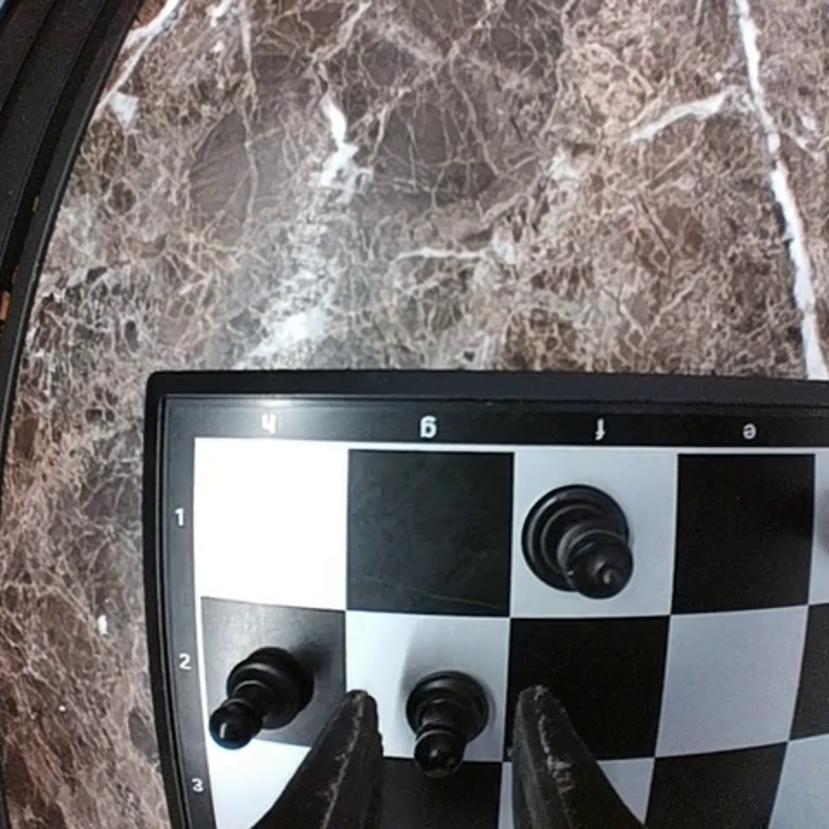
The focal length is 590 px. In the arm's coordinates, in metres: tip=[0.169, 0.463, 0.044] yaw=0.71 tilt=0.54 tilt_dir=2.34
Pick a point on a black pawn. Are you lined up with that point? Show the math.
Black pawn: pixel (448, 703)
Going straight down, the gripper lands at: (447, 716)
Error right in the picture ≈ 0.000 m
Error up in the picture ≈ 0.000 m
Picture right, in the arm's axes = (cos(yaw), sin(yaw)) = (cos(0.71), sin(0.71)) = (0.758, 0.652)
Picture up, in the arm's axes = (-sin(yaw), cos(yaw)) = (-0.652, 0.758)
Move = error right × picture right + error up × picture up = 0.000 × (0.758, 0.652) + 0.000 × (-0.652, 0.758) = (0.000, 0.000) m
Goal = tip + move = (0.169, 0.463) + (0.000, 0.000) = (0.169, 0.463) m
Length of the move = √(0.000² + 0.000²) = 0.000 m
Lined up (within 0.02 m)? 0.000 < 0.02, so yes
